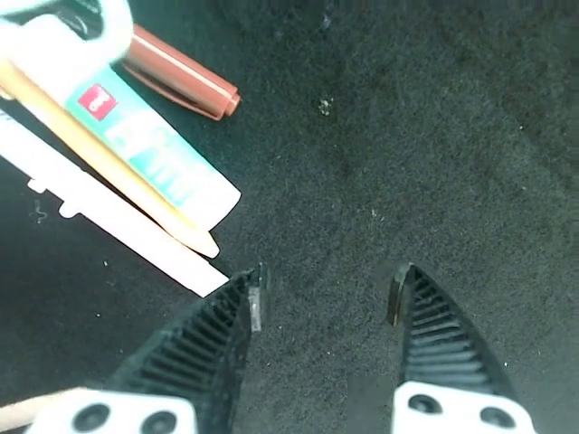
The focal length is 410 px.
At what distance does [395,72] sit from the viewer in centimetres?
17.7

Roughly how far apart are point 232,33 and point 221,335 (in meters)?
0.121

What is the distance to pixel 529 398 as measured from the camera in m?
0.228

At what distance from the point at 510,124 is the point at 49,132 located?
0.199 metres

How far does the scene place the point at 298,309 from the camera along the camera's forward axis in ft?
0.649

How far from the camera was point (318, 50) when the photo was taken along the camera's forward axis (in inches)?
6.74

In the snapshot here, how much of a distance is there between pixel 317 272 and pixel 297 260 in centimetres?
1.1

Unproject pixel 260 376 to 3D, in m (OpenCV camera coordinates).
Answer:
(-0.012, 0.082, 0.204)

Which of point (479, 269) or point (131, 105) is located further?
point (479, 269)

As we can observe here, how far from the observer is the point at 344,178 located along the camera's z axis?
18.5 centimetres

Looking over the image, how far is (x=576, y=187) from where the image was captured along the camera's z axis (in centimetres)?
20.0

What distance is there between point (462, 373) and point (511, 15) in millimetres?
161

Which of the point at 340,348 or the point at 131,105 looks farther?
the point at 340,348

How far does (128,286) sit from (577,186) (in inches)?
8.59

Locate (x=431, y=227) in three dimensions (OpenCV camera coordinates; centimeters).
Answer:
(6.9, 0.8, 19.5)

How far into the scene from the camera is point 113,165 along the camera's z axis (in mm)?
154

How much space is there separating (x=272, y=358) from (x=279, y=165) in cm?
9.6

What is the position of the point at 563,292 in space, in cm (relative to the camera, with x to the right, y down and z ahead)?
(14.4, 4.2, 21.4)

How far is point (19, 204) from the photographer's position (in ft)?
0.567

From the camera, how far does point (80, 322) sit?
18.7 cm
